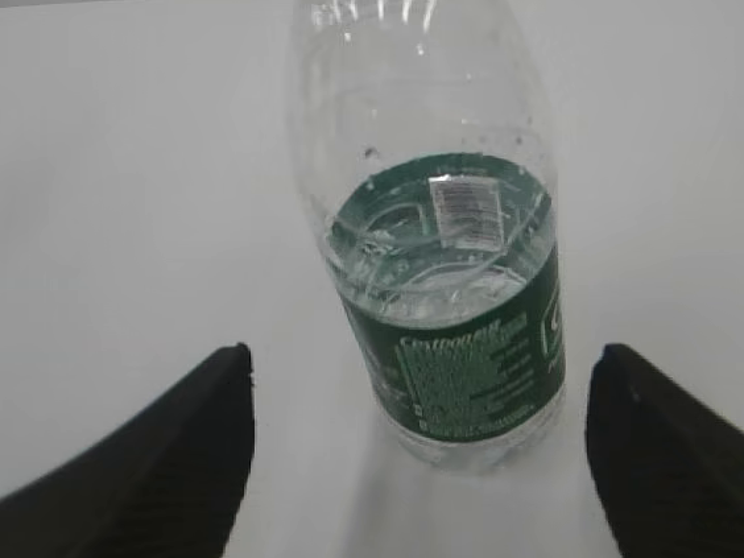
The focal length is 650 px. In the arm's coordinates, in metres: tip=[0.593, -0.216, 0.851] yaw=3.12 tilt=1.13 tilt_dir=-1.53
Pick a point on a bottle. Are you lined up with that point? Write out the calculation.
Bottle: at (446, 296)
Going straight down, the gripper lands at: (453, 522)
Gap right in the image ≈ 0.006 m
Gap up in the image ≈ 0.023 m
Image right, in the arm's axes = (cos(yaw), sin(yaw)) = (cos(3.12), sin(3.12)) = (-1.000, 0.022)
Image up, in the arm's axes = (-sin(yaw), cos(yaw)) = (-0.022, -1.000)
Move = gap right × image right + gap up × image up = 0.006 × (-1.000, 0.022) + 0.023 × (-0.022, -1.000) = (-0.007, -0.023) m
Target = tip + move = (0.593, -0.216) + (-0.007, -0.023) = (0.586, -0.239) m
Distance to move = √((-0.007)² + (-0.023)²) = 0.024 m
Lined up (within 0.02 m)? 0.024 ≥ 0.02, so no
